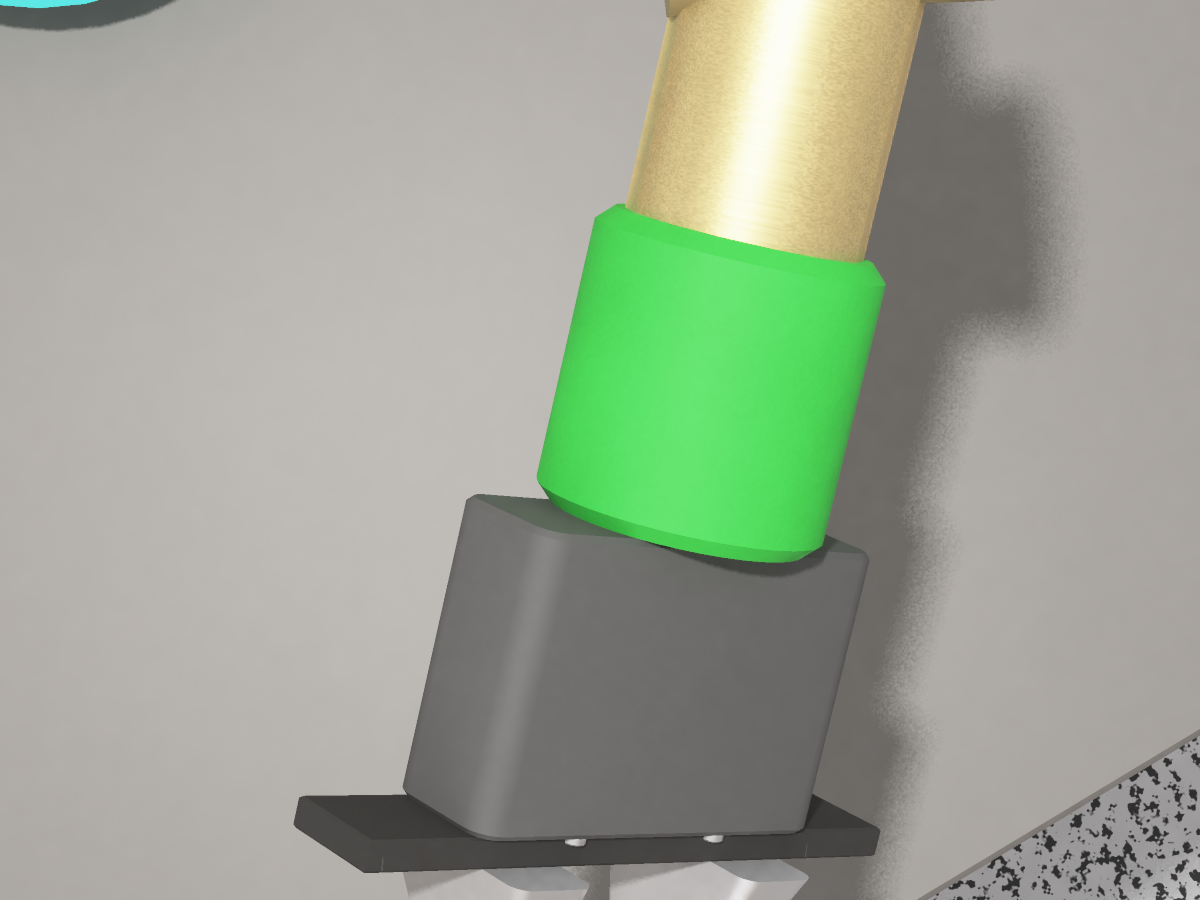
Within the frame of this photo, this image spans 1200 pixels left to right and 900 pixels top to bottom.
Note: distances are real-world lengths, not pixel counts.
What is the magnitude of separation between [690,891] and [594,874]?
330 millimetres

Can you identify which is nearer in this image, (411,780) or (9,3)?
(411,780)

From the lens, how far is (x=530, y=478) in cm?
86.7

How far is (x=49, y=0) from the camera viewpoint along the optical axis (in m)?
0.842

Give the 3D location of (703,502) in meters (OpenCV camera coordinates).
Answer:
(0.018, 0.009, 0.486)

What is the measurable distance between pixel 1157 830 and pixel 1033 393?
90.3 cm

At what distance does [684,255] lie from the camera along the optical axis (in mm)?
481

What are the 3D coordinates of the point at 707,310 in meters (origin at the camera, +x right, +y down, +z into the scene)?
(0.018, -0.024, 0.481)

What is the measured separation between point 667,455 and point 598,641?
0.115 feet

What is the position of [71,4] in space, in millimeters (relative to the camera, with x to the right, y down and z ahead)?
(-159, -134, 842)

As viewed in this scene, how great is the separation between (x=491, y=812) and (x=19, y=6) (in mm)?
435

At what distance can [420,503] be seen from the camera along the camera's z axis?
86.6 centimetres

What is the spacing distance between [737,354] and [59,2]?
422 mm

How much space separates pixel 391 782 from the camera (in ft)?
2.819

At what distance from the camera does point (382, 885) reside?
0.857 metres

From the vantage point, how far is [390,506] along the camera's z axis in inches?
34.09

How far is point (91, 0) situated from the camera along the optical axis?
2.764ft

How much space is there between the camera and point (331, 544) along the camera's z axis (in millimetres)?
865

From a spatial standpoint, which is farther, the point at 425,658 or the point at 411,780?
the point at 425,658

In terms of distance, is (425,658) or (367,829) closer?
(367,829)

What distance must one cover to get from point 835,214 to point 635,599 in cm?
7.6
